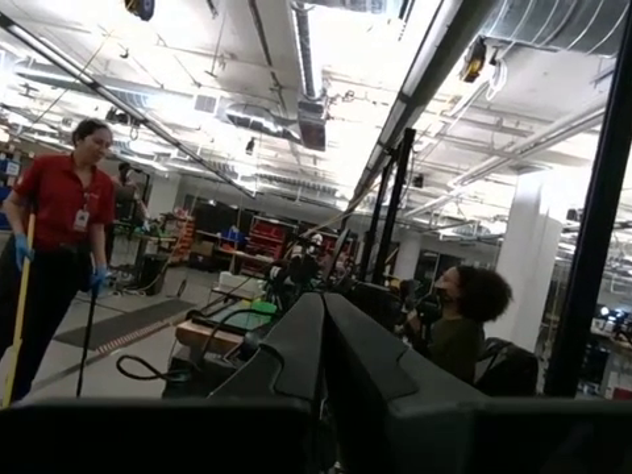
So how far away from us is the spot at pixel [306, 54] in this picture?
350.3 cm
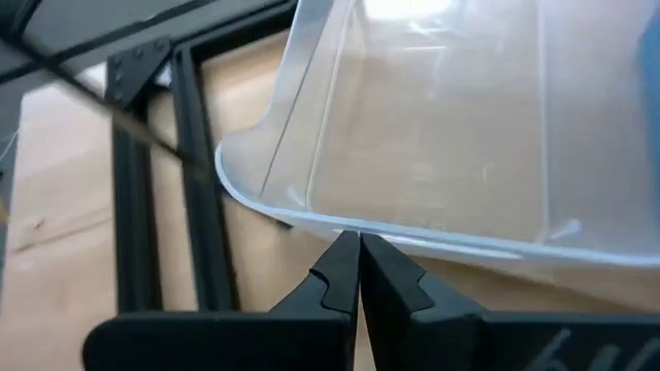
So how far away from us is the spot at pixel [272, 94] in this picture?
26.3 cm
